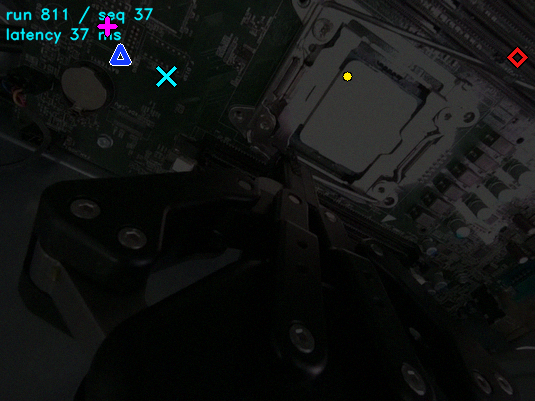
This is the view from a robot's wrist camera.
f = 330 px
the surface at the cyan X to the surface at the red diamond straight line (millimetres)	154
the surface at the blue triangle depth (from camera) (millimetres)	146
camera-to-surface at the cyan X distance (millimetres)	151
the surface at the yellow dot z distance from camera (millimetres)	141
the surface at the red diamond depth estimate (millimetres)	141
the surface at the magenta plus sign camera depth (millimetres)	140
